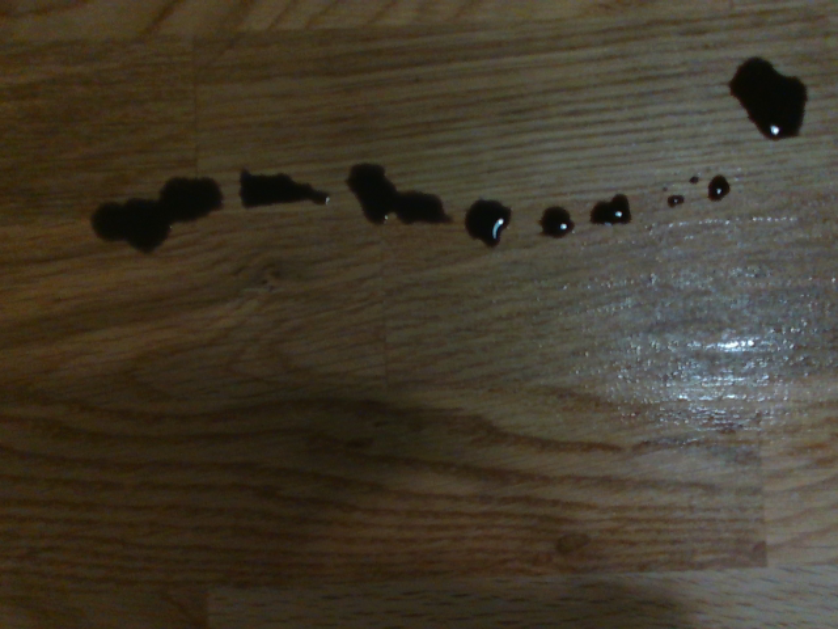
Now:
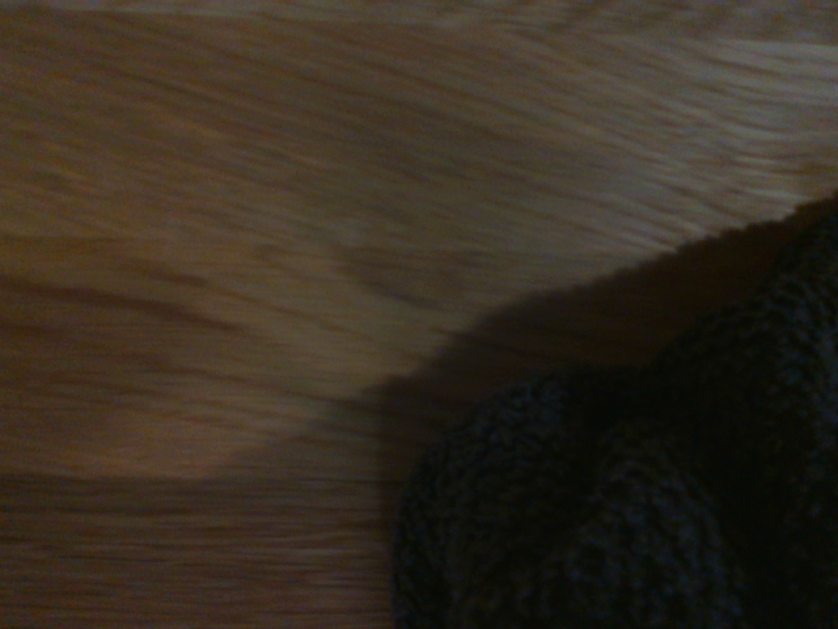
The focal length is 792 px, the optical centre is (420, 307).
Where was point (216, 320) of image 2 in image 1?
out of view
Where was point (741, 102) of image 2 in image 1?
out of view
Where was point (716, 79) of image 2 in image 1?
out of view
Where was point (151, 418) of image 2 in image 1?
out of view
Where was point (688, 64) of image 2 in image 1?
out of view
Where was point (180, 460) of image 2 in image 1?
out of view
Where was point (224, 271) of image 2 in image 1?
out of view
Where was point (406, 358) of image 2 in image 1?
out of view
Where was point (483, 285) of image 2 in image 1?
out of view
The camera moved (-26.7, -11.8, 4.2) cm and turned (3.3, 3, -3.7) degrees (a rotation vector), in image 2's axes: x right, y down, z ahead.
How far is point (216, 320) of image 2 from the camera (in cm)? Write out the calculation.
Same point in image 1: out of view, so can't triangulate
Depth by eye ≈ 15.5 cm
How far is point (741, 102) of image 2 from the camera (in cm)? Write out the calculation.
Same point in image 1: out of view, so can't triangulate
Depth by eye ≈ 16.6 cm
